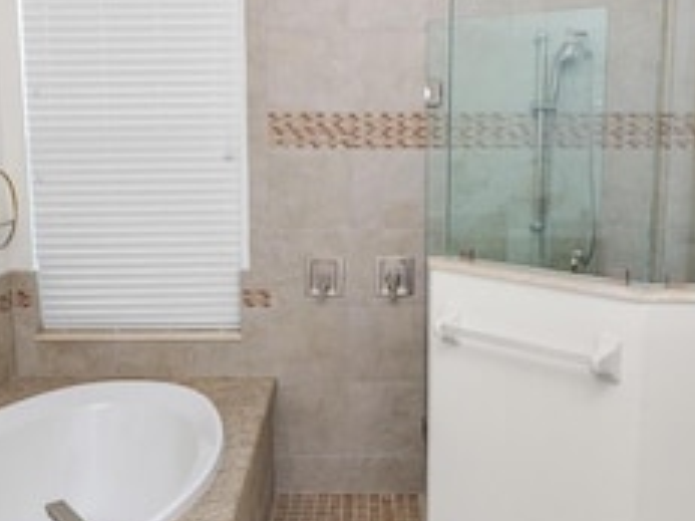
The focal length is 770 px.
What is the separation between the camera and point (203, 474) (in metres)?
2.23

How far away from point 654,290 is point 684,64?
60 cm

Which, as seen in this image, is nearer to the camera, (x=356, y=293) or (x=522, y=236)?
(x=522, y=236)

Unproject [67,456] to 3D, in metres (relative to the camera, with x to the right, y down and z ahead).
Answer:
(-0.98, 0.69, 2.74)

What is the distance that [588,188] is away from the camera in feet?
6.94

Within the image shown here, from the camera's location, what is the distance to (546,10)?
2159 mm

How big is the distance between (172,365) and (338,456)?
0.75 metres

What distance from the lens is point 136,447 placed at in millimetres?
2795

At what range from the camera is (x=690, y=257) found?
191cm

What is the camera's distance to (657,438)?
6.21ft

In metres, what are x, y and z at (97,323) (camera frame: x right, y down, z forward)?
(-0.98, 0.25, 3.06)

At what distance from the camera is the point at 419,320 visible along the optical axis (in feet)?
9.81

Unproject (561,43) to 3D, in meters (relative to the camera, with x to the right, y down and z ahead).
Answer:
(0.61, -0.61, 2.15)

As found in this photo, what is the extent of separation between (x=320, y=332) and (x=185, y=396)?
564 millimetres

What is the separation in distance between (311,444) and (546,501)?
1.19 m

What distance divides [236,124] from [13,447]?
4.48 ft

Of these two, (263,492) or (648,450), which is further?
(263,492)

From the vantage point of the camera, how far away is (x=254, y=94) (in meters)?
2.87

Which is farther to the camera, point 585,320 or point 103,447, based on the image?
point 103,447

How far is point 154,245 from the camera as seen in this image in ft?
9.87

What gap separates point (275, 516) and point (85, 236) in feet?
4.27
